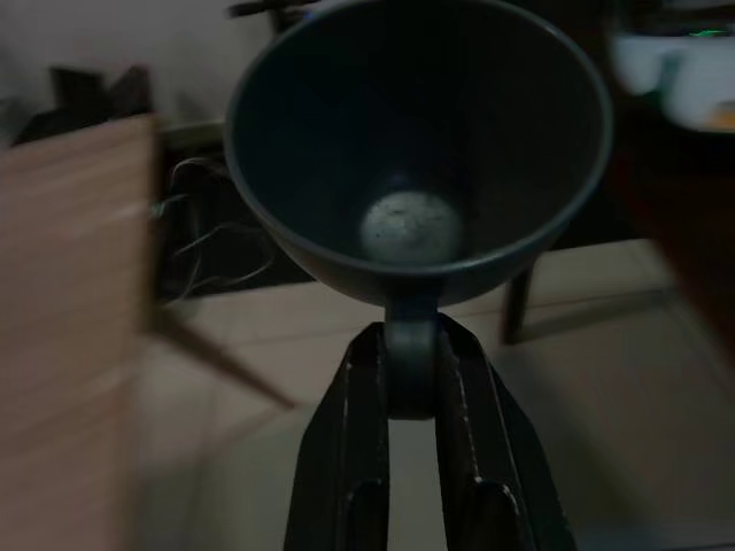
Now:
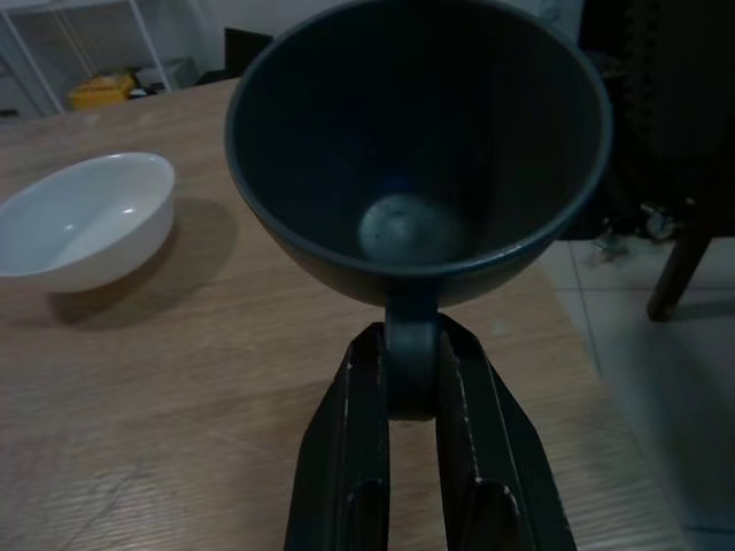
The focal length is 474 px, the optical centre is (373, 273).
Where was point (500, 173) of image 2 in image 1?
moved
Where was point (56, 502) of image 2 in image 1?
out of view
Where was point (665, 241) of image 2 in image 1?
hidden
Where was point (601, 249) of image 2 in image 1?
hidden
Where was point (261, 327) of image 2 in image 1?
out of view
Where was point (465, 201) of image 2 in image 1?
moved
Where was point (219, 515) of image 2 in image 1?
out of view
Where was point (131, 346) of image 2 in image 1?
out of view
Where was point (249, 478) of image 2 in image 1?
out of view
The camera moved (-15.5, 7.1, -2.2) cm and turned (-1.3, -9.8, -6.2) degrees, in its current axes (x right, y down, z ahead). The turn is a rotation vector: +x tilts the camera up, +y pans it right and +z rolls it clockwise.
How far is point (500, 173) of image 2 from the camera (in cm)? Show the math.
Same point in image 1: it moved, so can't triangulate
Estimated depth ≈ 13.8 cm
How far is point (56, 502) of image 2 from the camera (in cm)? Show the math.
Same point in image 1: out of view, so can't triangulate
Estimated depth ≈ 23.0 cm
